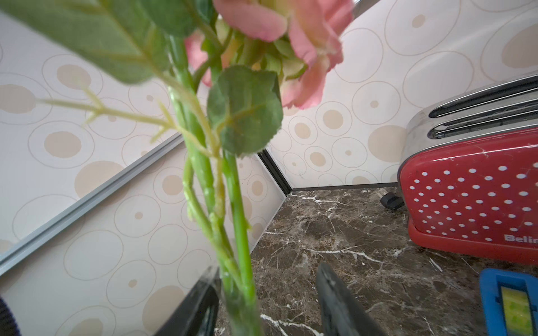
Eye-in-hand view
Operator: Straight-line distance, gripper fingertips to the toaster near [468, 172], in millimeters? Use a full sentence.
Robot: From the fingertips, the distance to the toaster near [468, 172] comes to 297 millimeters.
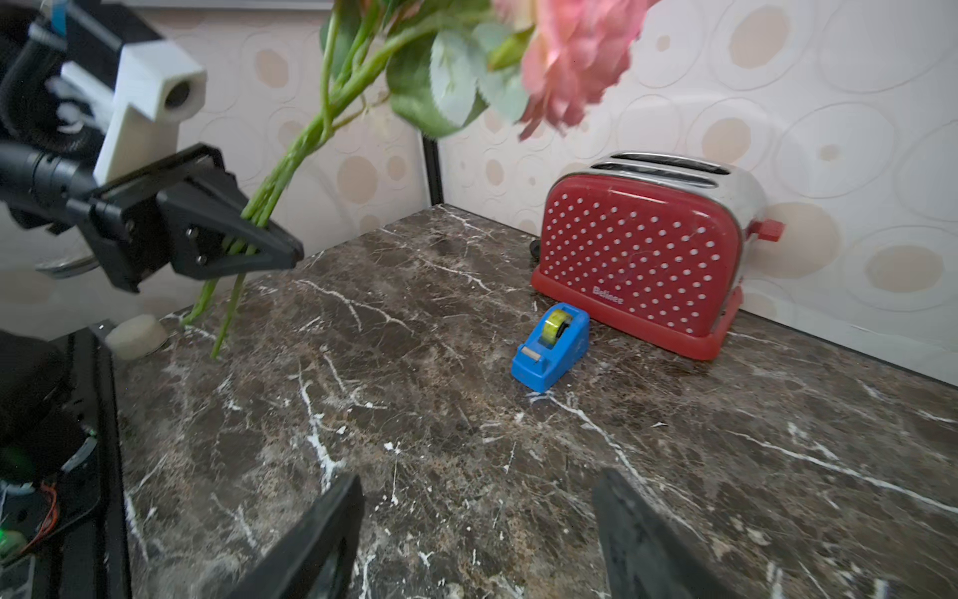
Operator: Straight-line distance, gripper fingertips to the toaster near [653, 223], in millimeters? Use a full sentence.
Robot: From the fingertips, the distance to the toaster near [653, 223] comes to 379 millimeters.
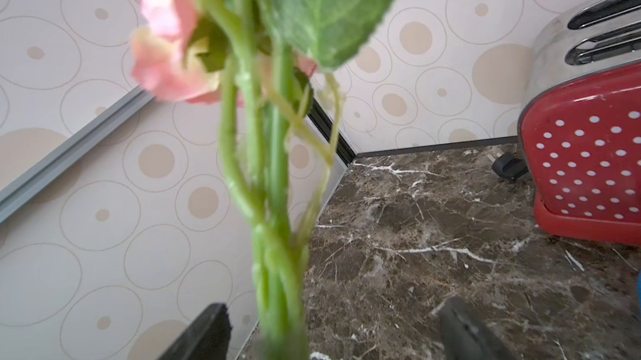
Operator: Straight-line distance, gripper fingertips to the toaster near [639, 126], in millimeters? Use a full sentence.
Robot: From the fingertips, the distance to the toaster near [639, 126] comes to 286 millimeters.
